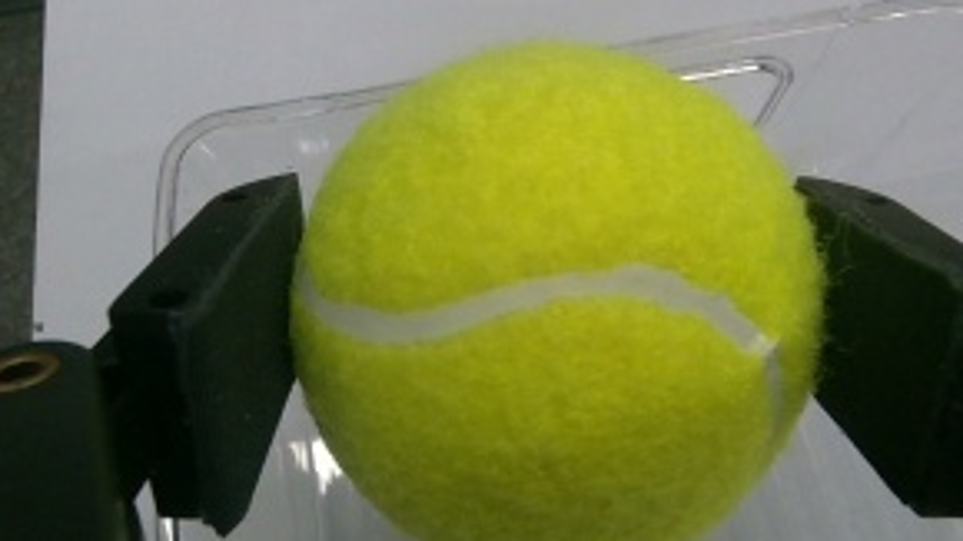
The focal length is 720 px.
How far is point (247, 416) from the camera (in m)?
0.09
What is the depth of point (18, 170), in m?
1.02
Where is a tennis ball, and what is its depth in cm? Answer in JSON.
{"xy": [559, 277], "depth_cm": 7.8}
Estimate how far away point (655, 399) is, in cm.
7.9
